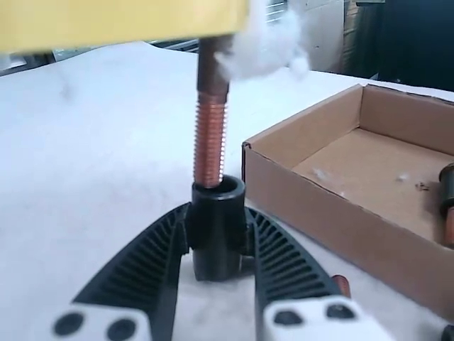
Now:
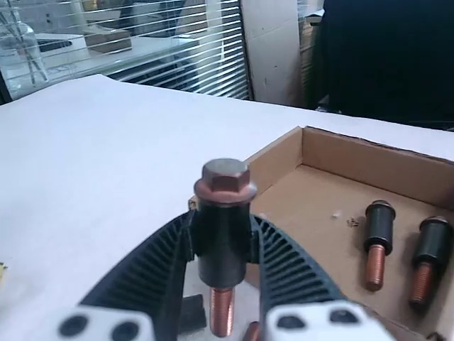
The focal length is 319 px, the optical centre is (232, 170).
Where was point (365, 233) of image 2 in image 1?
[440, 196]
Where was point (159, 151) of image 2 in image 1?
hidden
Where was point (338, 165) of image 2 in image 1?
[402, 127]
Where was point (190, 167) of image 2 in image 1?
[234, 127]
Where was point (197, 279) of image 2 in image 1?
hidden
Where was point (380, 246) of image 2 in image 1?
out of view
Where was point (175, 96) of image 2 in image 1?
hidden
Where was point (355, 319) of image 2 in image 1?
on the gripper
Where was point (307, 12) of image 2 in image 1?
out of view
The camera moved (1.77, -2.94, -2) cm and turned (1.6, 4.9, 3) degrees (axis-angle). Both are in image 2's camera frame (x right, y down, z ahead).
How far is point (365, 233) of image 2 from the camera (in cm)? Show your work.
Match in image 1: (440, 196)
Lens distortion: small
Corrected for the turn = (440, 196) rotated by (-1.6, -4.9, -3) degrees = (405, 194)
Disparity in x = 405 - 365 = 40 px
Pixels from centre = 405 - 232 = 173 px
Depth = (focal length * move right - pixels from centre * move ahead) / disparity = (319 * 1.77 - 173 * (-2)) / 40 = (564.63 - (-346)) / 40 = 910.63 / 40 = 22.8 cm
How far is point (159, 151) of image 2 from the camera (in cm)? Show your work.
Match in image 1: hidden, so can't triangulate
Depth ~ 37.4 cm
